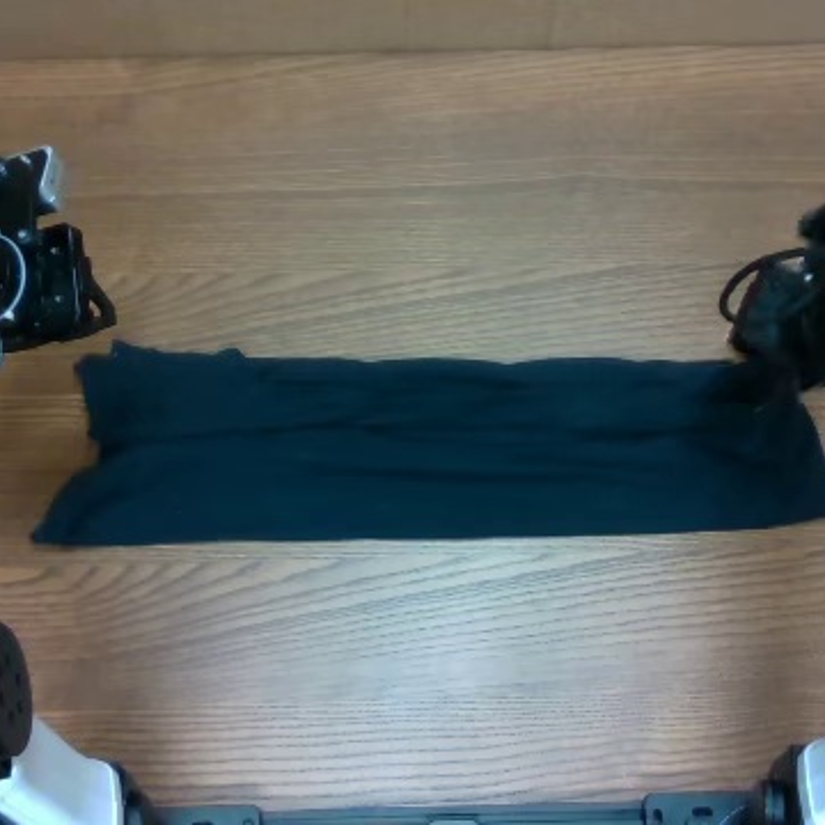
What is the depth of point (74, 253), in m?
0.664
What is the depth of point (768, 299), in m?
0.791
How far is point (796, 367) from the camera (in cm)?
79.3
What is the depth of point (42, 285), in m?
0.664
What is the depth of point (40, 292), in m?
0.663
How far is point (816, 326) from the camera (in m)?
0.739
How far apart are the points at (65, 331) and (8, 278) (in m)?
0.060
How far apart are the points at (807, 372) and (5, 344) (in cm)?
57.7
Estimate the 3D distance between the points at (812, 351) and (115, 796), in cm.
57.4
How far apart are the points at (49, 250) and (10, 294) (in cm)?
4.6
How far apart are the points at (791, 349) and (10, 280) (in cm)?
54.9
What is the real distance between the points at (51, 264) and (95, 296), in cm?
7.6
